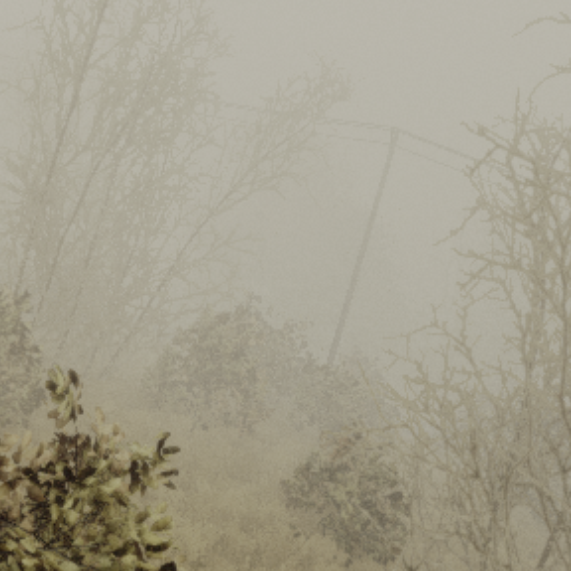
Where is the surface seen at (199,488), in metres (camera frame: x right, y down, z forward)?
(-1.60, 3.48, 12.35)

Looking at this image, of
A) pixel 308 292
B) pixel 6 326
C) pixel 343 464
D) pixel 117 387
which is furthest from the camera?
pixel 308 292

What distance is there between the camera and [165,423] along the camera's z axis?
52.4 feet

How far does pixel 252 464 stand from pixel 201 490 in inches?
93.8

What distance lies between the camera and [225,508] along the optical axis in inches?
459

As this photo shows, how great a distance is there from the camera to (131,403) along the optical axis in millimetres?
17975

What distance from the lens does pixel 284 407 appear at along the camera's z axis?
25.1m

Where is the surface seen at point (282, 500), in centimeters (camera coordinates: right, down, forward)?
(-12, 398, 1353)

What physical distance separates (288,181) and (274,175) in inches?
1214

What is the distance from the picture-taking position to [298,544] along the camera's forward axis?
11.1 metres

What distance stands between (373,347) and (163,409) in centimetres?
3012

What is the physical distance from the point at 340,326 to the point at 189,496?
1572 cm

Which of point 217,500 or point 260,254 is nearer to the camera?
point 217,500

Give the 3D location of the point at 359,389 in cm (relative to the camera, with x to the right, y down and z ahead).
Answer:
(226, 301, 2132)

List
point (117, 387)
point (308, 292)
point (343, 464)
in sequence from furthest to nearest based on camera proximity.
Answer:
point (308, 292) > point (117, 387) > point (343, 464)

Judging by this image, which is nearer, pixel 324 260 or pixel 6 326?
pixel 6 326

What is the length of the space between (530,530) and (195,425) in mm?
8892

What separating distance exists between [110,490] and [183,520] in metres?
7.27

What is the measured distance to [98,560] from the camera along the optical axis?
151 inches

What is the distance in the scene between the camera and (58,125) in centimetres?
1248

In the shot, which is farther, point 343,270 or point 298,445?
point 343,270
